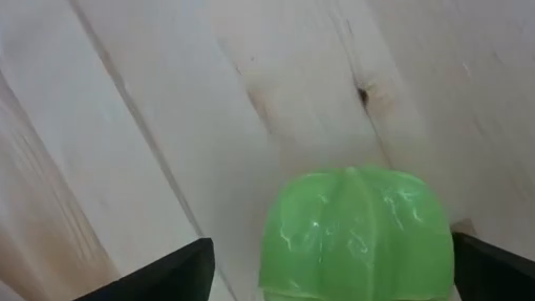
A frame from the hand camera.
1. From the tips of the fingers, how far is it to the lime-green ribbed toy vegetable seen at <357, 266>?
1.1 inches.
